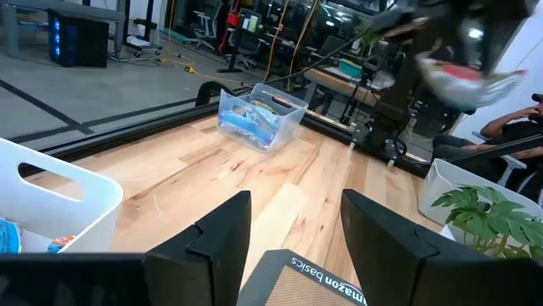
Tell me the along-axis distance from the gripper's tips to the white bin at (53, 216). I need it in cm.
10.2

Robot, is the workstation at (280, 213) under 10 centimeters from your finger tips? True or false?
False

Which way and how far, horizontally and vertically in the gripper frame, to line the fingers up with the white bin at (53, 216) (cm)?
left: 19.7 and down: 7.1

